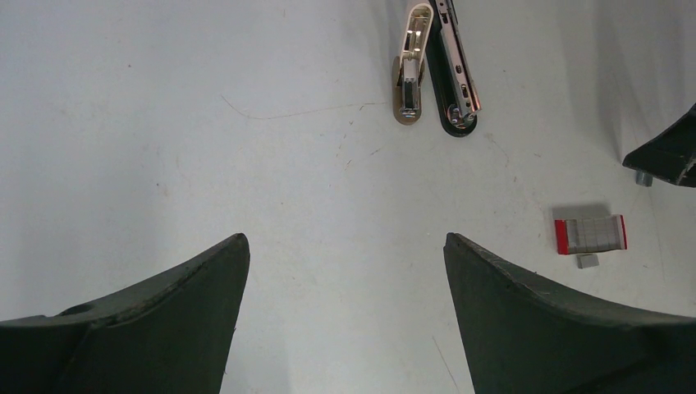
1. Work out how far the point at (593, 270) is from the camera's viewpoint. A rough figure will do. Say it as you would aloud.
thirty-six centimetres
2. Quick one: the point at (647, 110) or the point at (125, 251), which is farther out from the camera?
the point at (647, 110)
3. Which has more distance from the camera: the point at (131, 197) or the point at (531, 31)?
the point at (531, 31)
